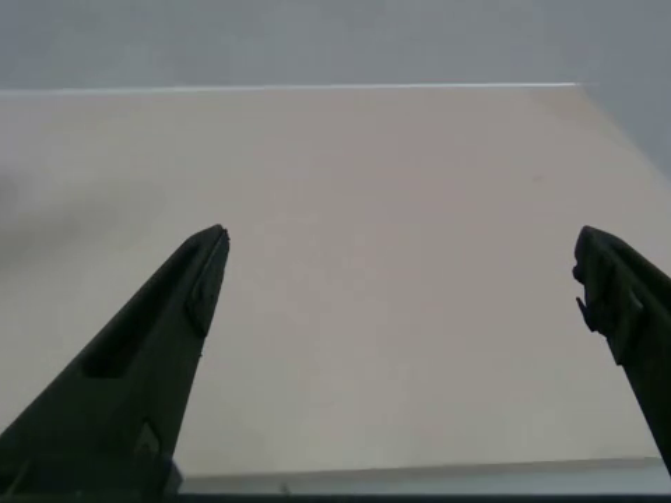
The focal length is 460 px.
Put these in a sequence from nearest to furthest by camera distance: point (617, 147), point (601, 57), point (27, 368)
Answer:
point (27, 368)
point (617, 147)
point (601, 57)

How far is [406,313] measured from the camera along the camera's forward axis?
0.37 m

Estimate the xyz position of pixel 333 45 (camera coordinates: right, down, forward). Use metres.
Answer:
(-0.003, -0.308, 0.683)

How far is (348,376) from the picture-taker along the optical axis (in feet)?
1.09

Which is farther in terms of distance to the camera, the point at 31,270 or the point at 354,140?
the point at 354,140

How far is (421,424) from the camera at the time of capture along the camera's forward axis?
0.999 feet

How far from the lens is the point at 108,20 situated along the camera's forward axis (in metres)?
0.69

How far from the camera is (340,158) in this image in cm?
52.8

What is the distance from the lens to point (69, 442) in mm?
65

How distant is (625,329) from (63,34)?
84.5cm

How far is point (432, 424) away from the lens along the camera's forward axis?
304 mm

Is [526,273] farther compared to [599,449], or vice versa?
[526,273]

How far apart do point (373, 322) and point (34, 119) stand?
1.772 ft

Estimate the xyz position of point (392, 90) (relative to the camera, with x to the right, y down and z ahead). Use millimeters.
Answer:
(81, -231, 646)

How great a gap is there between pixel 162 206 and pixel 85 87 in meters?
0.40

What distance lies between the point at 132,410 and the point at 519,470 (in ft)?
0.93

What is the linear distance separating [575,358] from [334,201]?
26.5 centimetres

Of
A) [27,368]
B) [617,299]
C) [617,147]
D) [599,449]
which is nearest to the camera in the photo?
[617,299]

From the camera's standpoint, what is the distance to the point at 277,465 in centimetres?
29.4

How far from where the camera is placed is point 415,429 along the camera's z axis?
302 mm

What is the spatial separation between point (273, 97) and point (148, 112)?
162mm

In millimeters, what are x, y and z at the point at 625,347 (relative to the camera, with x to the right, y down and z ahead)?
(62, 20, 92)

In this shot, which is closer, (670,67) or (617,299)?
(617,299)
